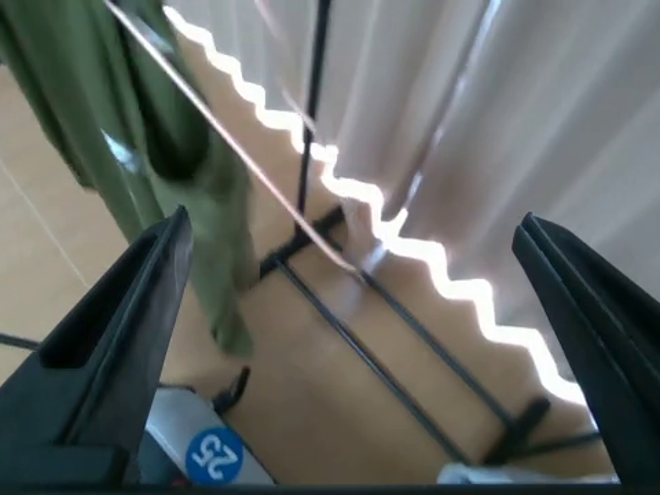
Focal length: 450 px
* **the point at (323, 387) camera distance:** 108.3 cm.
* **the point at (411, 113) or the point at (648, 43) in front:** The point at (648, 43).
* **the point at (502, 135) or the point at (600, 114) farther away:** The point at (502, 135).
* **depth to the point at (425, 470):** 100.9 cm.
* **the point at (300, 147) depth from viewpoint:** 143.4 cm.
